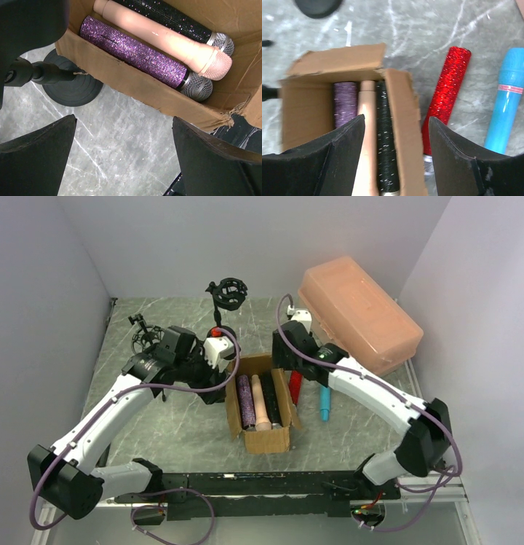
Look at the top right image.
Query: Which is further into the scene, the glittery red microphone at (x=446, y=89) or pixel (x=424, y=118)? Tell me briefly.
Result: Pixel (x=424, y=118), by depth.
Query: Camera distance of pixel (x=320, y=48)? Tell me briefly.
Result: 36.5 cm or so.
Query: Pixel (x=346, y=28) farther than pixel (x=290, y=99) by? Tell me briefly.
Result: Pixel (x=346, y=28) is farther by 11.4 cm.
